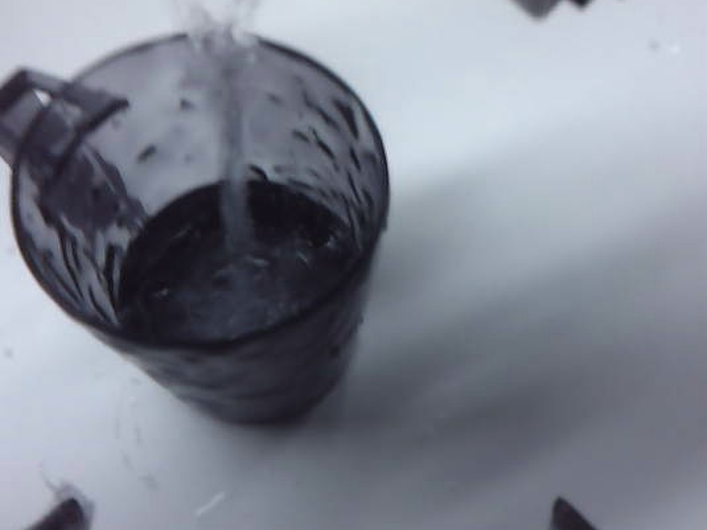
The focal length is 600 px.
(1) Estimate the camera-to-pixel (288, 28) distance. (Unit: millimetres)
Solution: 266 millimeters
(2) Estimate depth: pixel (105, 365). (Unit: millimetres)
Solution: 203 millimeters
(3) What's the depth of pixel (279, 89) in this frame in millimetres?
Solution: 147 millimeters
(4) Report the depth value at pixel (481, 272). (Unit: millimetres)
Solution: 224 millimeters
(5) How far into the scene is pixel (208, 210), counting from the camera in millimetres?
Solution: 196 millimeters
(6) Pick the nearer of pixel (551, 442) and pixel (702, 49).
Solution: Pixel (551, 442)
